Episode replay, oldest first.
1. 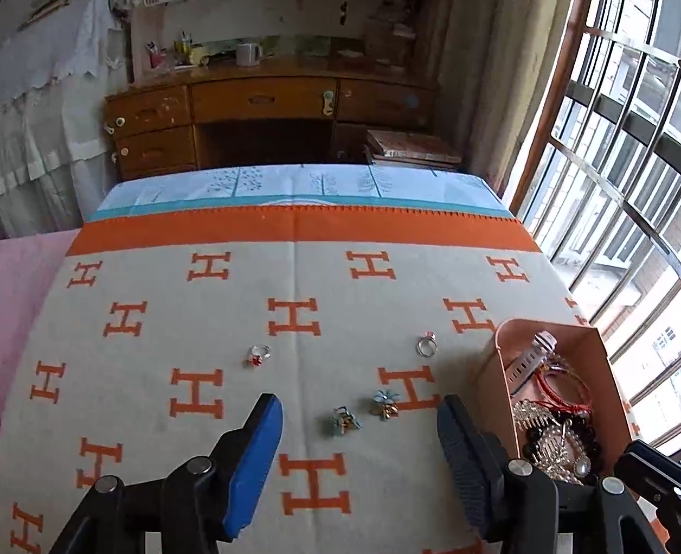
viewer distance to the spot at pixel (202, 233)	38cm.
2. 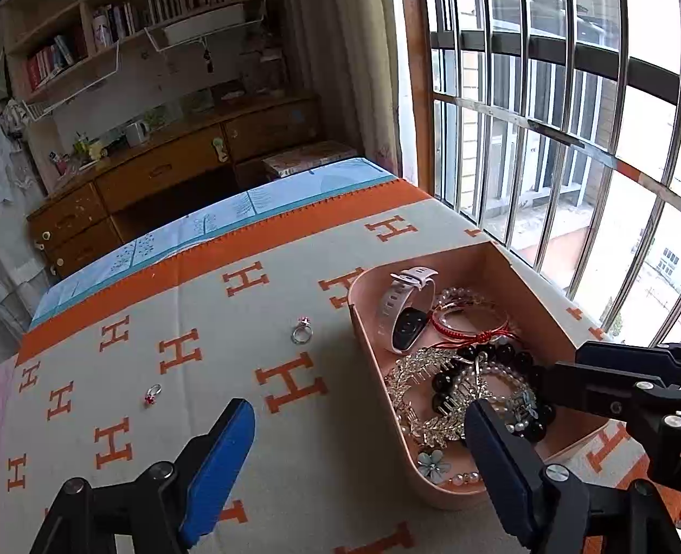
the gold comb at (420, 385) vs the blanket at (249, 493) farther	The gold comb.
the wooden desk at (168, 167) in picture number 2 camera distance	101cm.
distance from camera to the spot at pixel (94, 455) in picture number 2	20cm.
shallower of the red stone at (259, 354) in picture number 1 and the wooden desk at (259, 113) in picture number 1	The red stone.
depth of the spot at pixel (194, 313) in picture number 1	30cm.
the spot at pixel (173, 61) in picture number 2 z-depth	118cm.
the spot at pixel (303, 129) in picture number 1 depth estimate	118cm.
